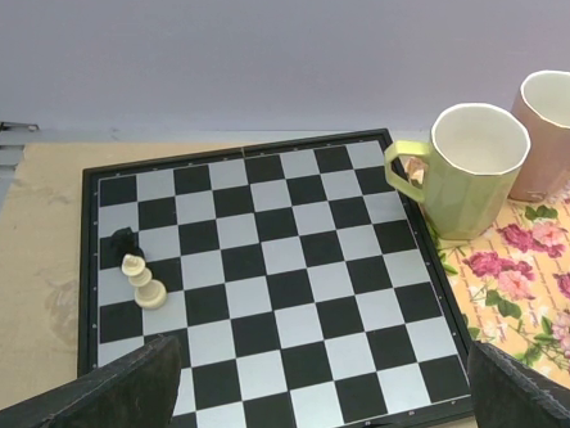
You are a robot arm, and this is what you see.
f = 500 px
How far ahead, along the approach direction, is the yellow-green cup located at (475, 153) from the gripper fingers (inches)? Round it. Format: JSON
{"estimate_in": 12}
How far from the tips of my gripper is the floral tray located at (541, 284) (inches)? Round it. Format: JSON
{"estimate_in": 15}
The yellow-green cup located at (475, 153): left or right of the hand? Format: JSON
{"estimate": "right"}
